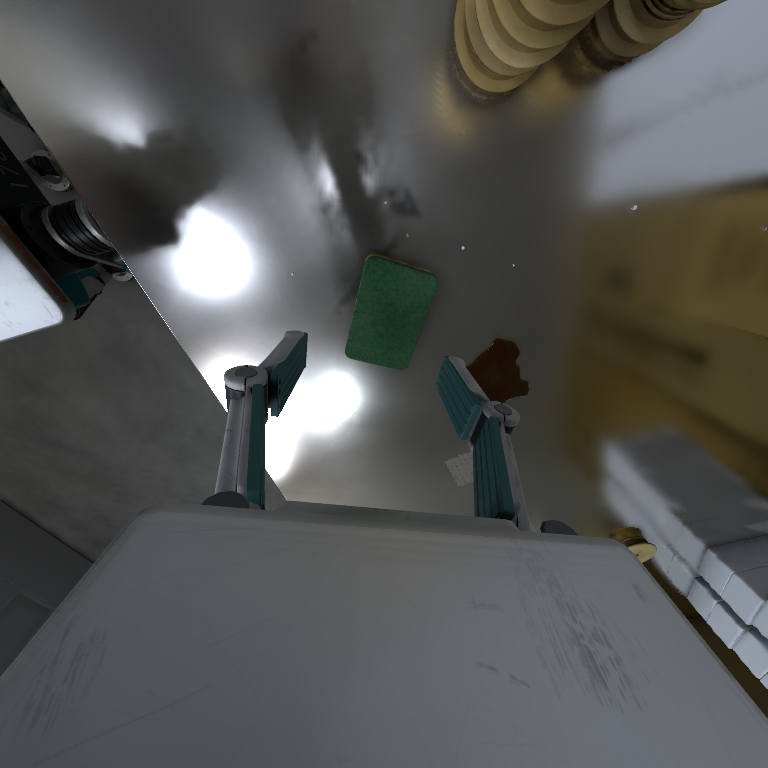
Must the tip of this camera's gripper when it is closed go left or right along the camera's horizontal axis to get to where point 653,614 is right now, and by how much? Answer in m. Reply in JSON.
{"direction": "right", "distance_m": 0.050}

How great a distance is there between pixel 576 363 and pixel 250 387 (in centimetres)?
34.3

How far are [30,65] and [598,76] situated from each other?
0.395 m

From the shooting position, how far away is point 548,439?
372 millimetres

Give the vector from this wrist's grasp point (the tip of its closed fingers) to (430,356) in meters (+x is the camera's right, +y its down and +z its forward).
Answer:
(0.057, -0.022, 0.133)

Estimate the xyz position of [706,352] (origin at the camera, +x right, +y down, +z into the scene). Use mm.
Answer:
(368, -36, 315)

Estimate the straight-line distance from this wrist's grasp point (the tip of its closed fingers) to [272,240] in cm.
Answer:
16.7

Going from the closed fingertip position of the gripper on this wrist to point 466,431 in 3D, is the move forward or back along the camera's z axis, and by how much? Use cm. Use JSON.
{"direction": "back", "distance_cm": 2.8}

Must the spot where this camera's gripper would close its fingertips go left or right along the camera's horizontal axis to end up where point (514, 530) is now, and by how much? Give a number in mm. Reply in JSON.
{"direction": "right", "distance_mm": 32}

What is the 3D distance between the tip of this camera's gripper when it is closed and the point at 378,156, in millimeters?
177

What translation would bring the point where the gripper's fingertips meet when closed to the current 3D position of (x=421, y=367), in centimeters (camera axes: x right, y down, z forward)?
(4.7, -1.0, 13.9)

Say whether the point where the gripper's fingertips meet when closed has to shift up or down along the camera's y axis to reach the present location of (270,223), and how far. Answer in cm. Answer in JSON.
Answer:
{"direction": "up", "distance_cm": 13.0}

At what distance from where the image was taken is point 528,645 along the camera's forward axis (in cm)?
3.9

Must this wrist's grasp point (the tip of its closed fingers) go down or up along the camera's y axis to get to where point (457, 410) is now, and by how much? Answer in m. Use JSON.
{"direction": "down", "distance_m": 0.023}

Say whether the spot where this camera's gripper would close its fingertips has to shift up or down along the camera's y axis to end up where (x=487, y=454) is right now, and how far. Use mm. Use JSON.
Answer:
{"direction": "down", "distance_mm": 37}

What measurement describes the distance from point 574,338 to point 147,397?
4.961ft

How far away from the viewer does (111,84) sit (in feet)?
0.633

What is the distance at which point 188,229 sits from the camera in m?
0.237

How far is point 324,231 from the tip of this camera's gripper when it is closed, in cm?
15.1

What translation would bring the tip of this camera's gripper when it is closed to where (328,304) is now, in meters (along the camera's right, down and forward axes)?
(-0.050, -0.070, 0.101)
